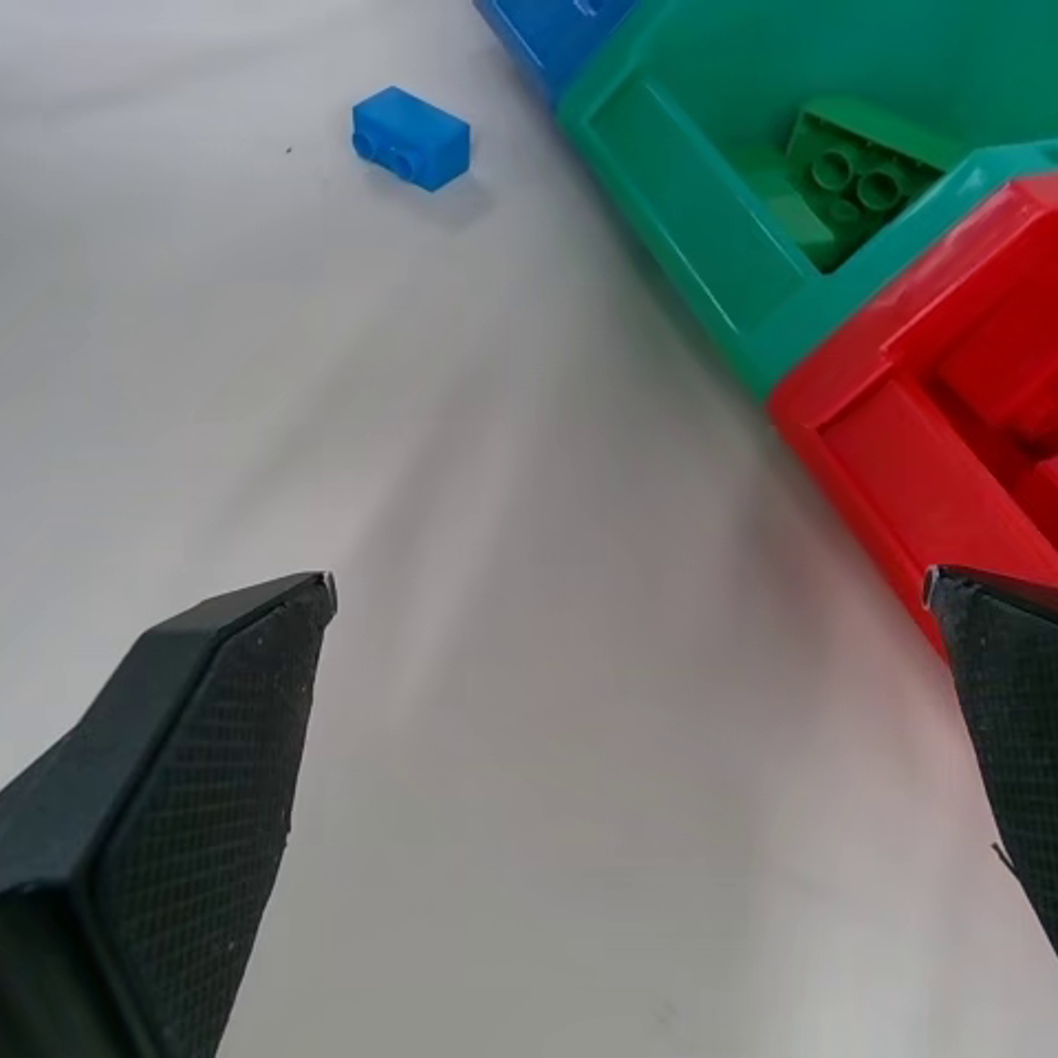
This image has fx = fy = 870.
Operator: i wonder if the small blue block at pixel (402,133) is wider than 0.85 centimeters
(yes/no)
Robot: yes
